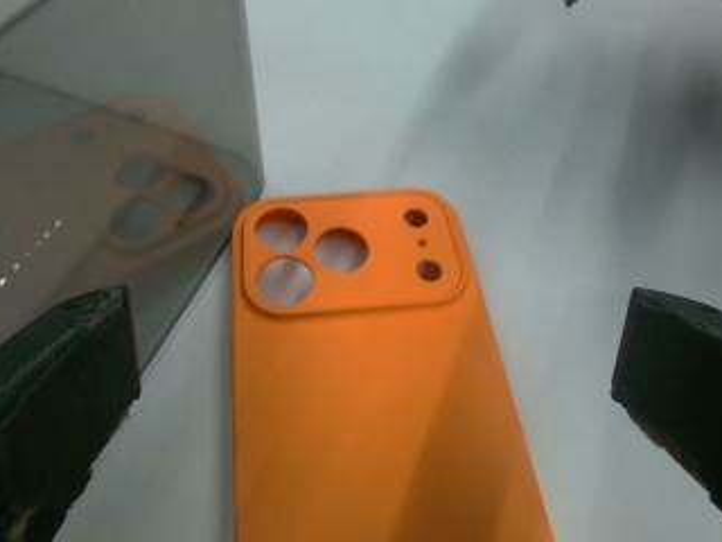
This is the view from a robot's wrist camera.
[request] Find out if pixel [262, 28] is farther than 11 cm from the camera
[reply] yes
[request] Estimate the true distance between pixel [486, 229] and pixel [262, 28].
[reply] A straight line from pixel [486, 229] to pixel [262, 28] would be 14.6 cm long.
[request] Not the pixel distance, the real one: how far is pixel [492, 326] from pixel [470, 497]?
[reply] Straight-line distance, pixel [492, 326] to pixel [470, 497]: 4.8 cm.
